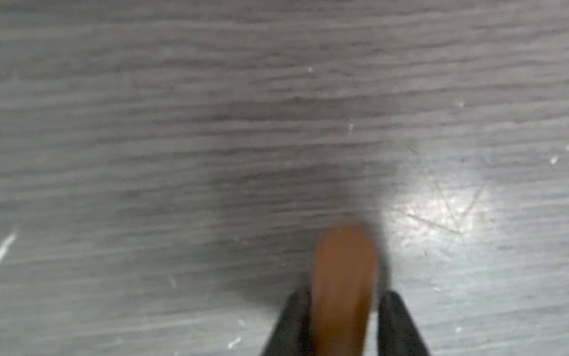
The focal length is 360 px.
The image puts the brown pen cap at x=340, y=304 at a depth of 8.9 cm.
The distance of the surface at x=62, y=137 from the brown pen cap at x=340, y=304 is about 7.0 cm.
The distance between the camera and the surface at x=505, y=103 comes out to 7.4 cm.
